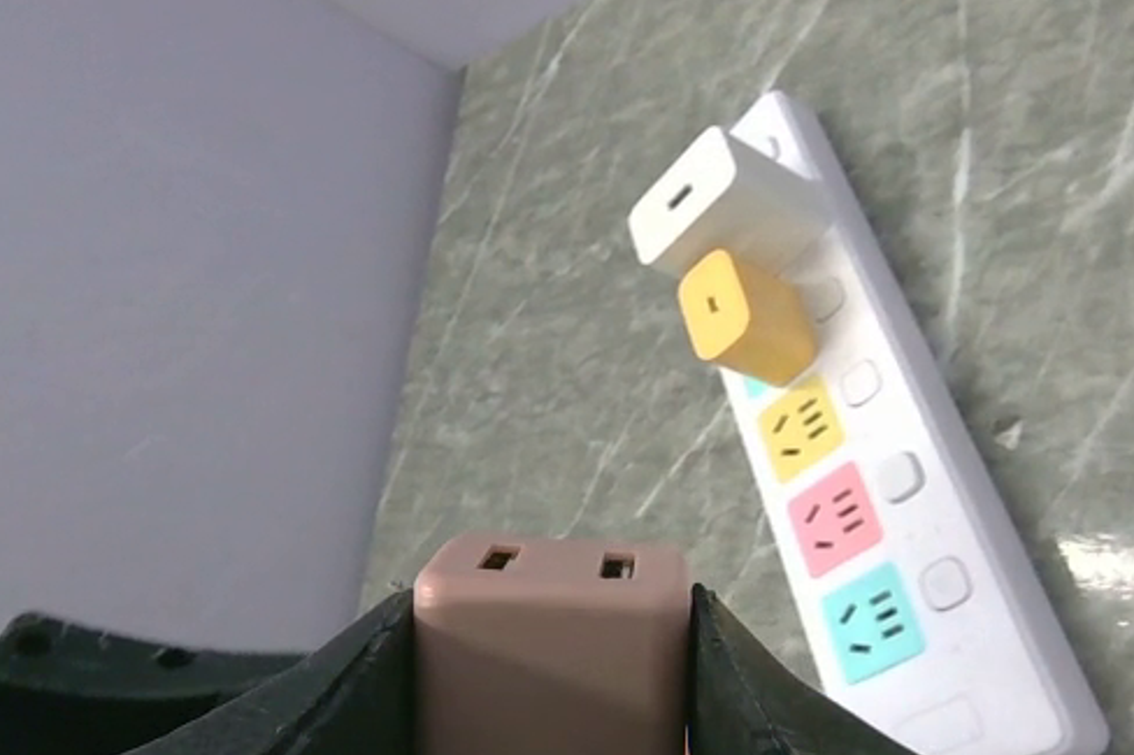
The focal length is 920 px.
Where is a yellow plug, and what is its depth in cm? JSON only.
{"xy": [747, 314], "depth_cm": 33.4}
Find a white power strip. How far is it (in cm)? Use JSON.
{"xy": [881, 507], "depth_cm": 32.3}
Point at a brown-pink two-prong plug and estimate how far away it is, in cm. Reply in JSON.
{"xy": [547, 728], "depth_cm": 13.1}
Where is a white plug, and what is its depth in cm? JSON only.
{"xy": [719, 193], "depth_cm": 33.6}
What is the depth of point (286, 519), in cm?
73.2
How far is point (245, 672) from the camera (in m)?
0.200
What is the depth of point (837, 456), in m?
0.343
